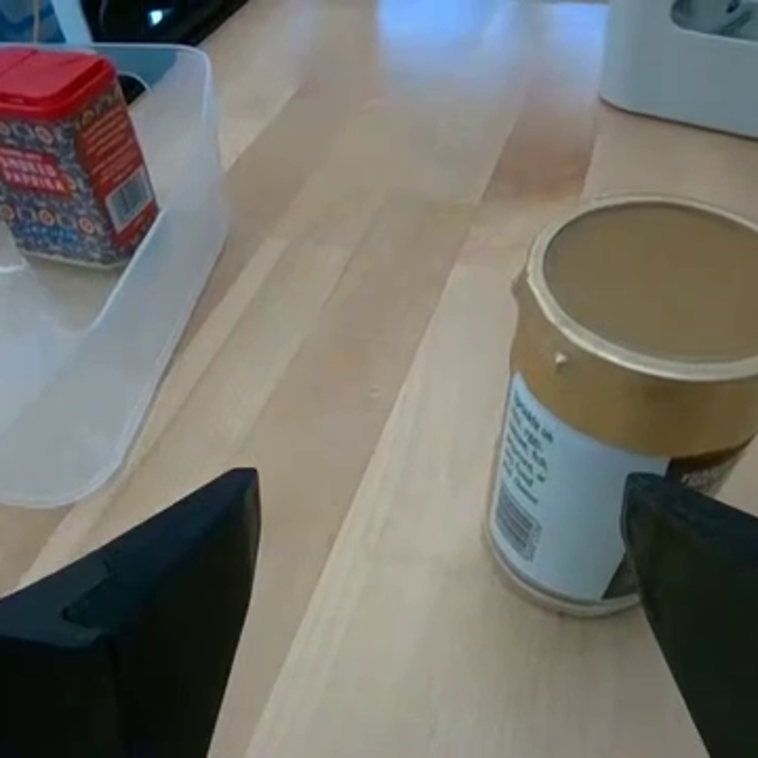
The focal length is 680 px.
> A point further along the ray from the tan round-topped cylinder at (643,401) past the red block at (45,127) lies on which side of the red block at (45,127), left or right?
Left
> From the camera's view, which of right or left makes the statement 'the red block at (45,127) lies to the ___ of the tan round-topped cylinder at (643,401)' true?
Left
